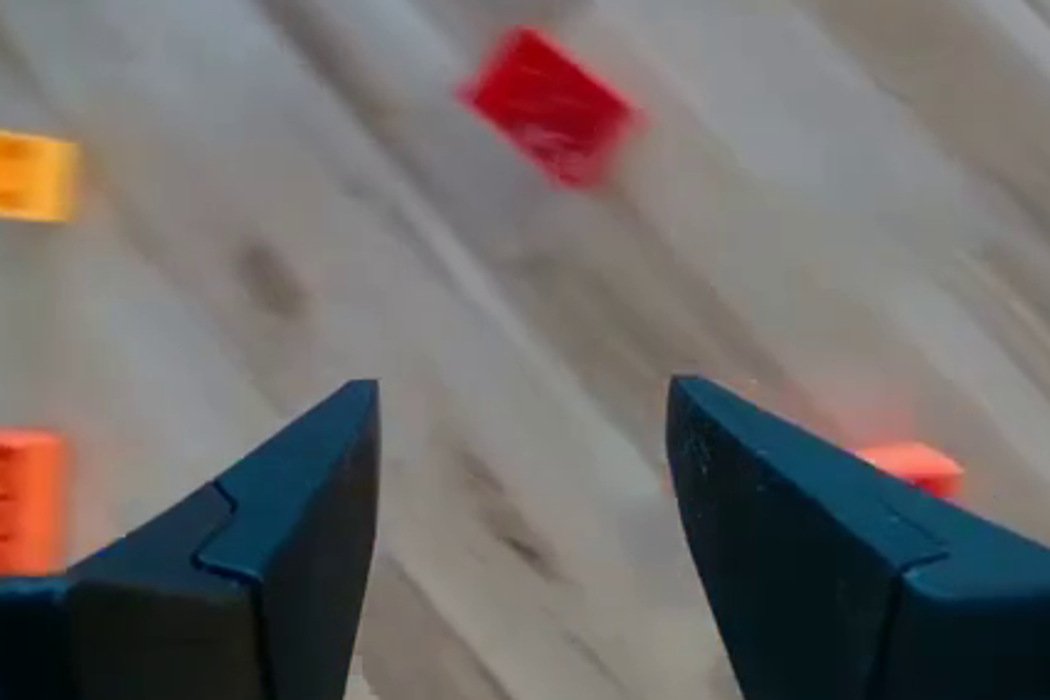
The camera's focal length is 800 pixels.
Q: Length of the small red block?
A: Roughly 2.0 in.
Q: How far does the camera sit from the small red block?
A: 9.9 in from the camera.
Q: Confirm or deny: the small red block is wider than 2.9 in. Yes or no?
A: no
